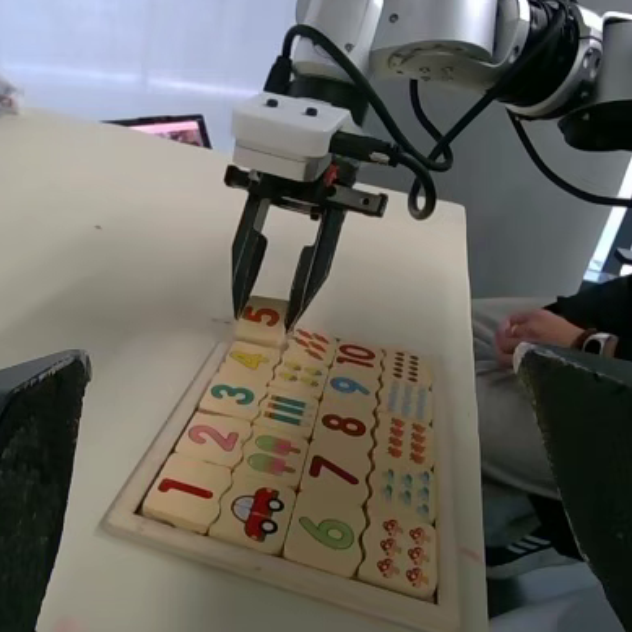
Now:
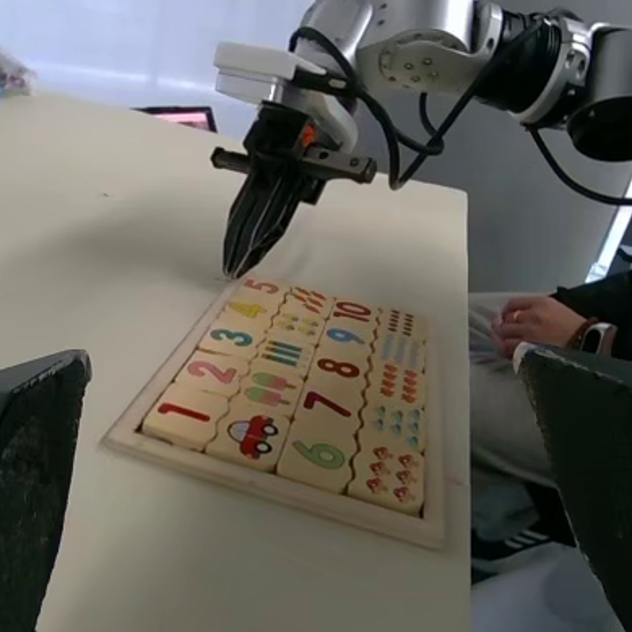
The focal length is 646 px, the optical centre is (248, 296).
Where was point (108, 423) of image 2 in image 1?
[105, 502]
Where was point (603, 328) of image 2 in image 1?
[603, 338]
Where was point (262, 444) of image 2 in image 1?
[267, 522]
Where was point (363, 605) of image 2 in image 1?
out of view
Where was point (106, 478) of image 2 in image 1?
[104, 565]
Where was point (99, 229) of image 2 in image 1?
[92, 270]
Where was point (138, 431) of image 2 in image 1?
[138, 513]
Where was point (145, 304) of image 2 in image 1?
[141, 357]
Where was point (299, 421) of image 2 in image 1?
[305, 492]
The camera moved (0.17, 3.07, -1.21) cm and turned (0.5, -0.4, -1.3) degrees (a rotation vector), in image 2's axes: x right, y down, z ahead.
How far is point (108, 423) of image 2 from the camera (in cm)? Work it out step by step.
Match in image 1: (105, 502)
Lens distortion: small
Without the rotation = (105, 502) rotated by (-0.5, 0.4, 1.3) degrees = (105, 505)
Disparity in y = 505 - 423 = 82 px
Pixels from centre = 505 - 296 = 209 px
Depth = (focal length * move down - pixels from centre * move ahead) / disparity = (646 * 3.07 - 209 * (-1.21)) / 82 = (1983.22 - (-252.89)) / 82 = 2236.11 / 82 = 27.3 cm
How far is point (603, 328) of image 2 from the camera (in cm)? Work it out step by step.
Match in image 1: (603, 338)
Lens distortion: small
Without the rotation = (603, 338) rotated by (-0.5, 0.4, 1.3) degrees = (608, 352)
Disparity in y = 352 - 328 = 24 px
Pixels from centre = 352 - 296 = 56 px
Depth = (focal length * move down - pixels from centre * move ahead) / disparity = (646 * 3.07 - 56 * (-1.21)) / 24 = (1983.22 - (-67.76)) / 24 = 2050.98 / 24 = 85.5 cm
